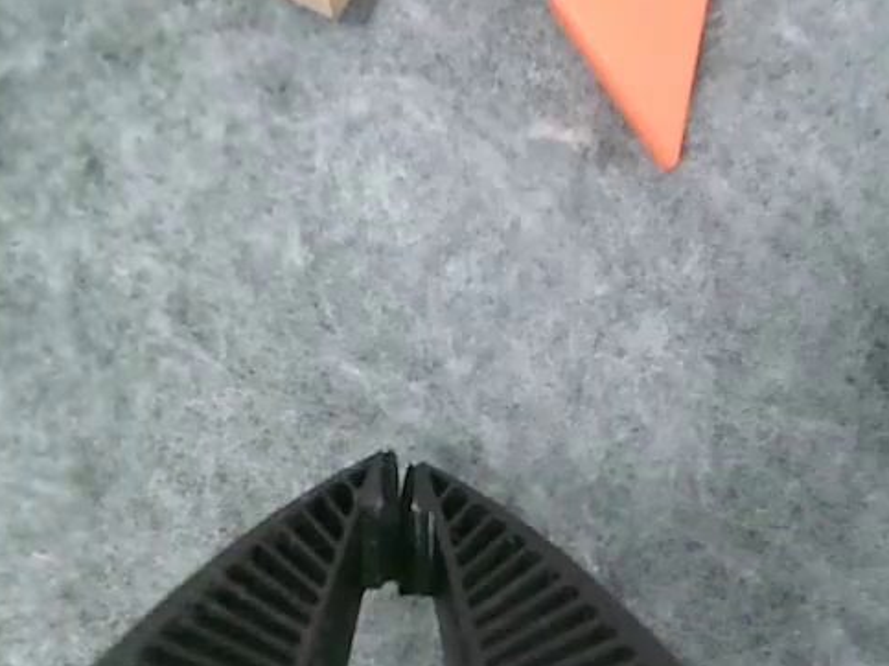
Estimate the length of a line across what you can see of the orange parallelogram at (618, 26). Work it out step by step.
Real size ≈ 2.7 cm
Opposite edges: (554, 15), (699, 40)
Size in the image = √((699 - 554)² + (40 - 15)²) = 147 px
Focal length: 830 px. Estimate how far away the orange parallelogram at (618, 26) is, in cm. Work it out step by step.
Depth = focal length × real size / size in the image = 830 × 2.7 / 147 = 15.2 cm
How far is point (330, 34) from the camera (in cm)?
15.9
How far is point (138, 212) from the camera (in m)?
0.155
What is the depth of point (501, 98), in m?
0.160
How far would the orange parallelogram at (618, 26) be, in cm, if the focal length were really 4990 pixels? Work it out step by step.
Depth = focal length × real size / size in the image = 4990 × 2.7 / 147 = 91.7 cm
